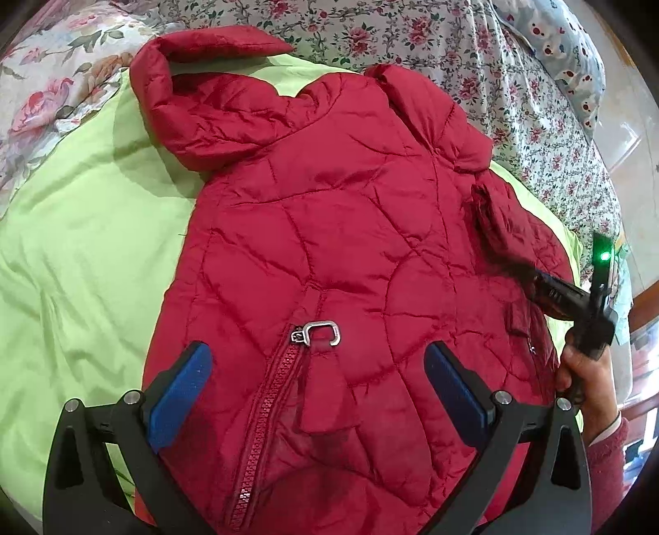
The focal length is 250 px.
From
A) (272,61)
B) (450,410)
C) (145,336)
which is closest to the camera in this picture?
(450,410)

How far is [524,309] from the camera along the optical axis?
24.6cm

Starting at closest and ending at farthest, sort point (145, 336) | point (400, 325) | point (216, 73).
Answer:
point (145, 336), point (400, 325), point (216, 73)

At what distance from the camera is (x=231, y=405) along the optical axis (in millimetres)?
112

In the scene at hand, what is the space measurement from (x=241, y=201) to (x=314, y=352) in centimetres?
11.7

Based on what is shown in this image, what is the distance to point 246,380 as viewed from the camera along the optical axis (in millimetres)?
125

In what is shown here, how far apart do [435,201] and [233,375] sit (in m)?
0.28

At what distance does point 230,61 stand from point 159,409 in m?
0.37

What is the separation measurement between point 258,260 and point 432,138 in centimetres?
30.9

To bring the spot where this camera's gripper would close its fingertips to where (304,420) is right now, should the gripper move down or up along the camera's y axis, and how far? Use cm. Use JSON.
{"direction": "down", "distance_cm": 4.8}

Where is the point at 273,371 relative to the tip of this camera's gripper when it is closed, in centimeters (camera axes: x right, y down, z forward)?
(-2.5, 2.4, 0.7)

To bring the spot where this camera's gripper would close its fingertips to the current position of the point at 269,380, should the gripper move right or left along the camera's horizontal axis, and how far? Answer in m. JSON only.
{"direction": "left", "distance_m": 0.027}

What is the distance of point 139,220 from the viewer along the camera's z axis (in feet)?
0.56

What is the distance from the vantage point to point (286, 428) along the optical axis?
0.12m

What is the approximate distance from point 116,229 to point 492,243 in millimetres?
396

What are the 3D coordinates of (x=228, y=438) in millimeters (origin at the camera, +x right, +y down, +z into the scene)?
(-45, 85, 102)

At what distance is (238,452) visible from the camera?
10.1 cm

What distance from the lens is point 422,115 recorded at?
0.28 metres

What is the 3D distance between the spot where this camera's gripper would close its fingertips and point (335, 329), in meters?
0.03

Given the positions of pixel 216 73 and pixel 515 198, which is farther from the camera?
pixel 515 198

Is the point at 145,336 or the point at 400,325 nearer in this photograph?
the point at 145,336

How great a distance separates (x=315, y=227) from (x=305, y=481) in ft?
0.57

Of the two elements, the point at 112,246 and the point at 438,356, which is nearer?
the point at 438,356

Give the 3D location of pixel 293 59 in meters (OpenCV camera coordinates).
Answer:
(-0.039, -0.332, 0.299)

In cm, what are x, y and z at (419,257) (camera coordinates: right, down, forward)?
(9.3, -1.2, 21.9)

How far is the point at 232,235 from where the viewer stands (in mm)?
162

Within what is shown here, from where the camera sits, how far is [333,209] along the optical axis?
0.20m
